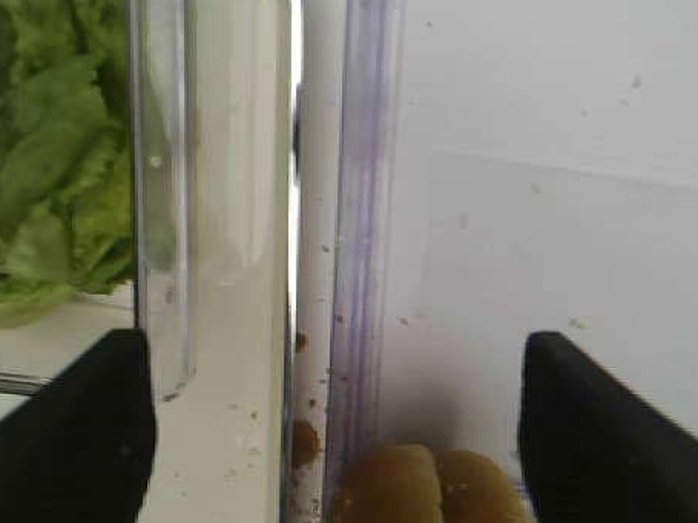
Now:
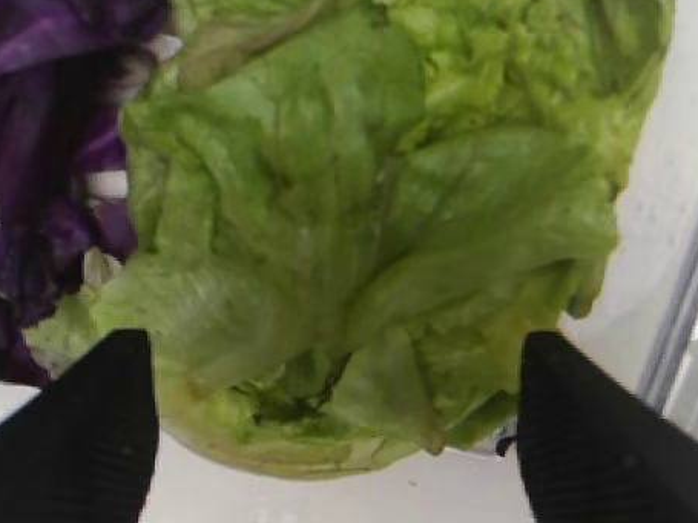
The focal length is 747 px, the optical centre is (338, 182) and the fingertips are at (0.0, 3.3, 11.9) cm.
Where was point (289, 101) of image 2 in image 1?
out of view
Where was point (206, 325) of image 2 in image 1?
out of view
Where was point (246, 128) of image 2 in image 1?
out of view
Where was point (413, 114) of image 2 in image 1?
[3, 55]
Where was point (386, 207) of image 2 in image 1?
[8, 121]
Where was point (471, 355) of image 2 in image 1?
[98, 218]
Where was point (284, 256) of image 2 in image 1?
out of view
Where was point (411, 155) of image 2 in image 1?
[21, 85]
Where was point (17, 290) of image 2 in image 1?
out of view
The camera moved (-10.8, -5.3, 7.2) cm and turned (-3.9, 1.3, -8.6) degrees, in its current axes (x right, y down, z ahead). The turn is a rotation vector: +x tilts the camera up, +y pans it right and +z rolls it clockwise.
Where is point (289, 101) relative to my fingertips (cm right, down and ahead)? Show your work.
Same point in image 1: out of view, so can't triangulate
Depth by eye ≈ 12.9 cm
Right of the camera = (x - centre x) · depth / focal length = (289 - 338) · 12.9 / 747 = -0.8 cm
Down from the camera = (y - centre y) · depth / focal length = (101 - 182) · 12.9 / 747 = -1.4 cm
Offset = (right, down, depth) - fingertips = (-0.8, -1.4, 12.9) - (0.0, 3.3, 11.9) = (-0.8, -4.7, 1.0) cm
Between the fingers? no
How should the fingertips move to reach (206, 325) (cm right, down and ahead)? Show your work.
Same point in image 1: out of view, so can't triangulate
Depth by eye ≈ 15.8 cm
Right of the camera = (x - centre x) · depth / focal length = (206 - 338) · 15.8 / 747 = -2.8 cm
Down from the camera = (y - centre y) · depth / focal length = (325 - 182) · 15.8 / 747 = 3.0 cm
Offset = (right, down, depth) - fingertips = (-2.8, 3.0, 15.8) - (0.0, 3.3, 11.9) = (-2.8, -0.3, 3.9) cm
Between the fingers? no
